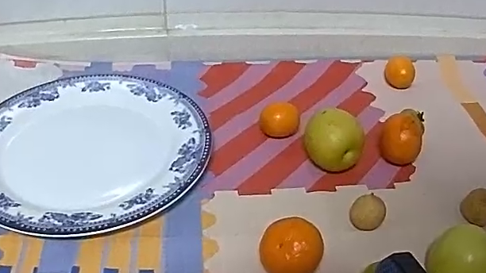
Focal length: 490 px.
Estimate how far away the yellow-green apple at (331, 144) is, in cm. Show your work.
Actual size ≈ 5.0 cm
Edge pixels: (324, 171), (342, 110)
Size in pixels = sqrt((342 - 324)^2 + (171 - 110)^2) = 64 px
Depth = focal length * actual size / size in pixels = 490 * 5.0 / 64 = 38.3 cm
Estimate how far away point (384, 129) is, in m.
0.377
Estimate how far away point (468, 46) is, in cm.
49.4
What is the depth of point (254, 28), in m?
0.509
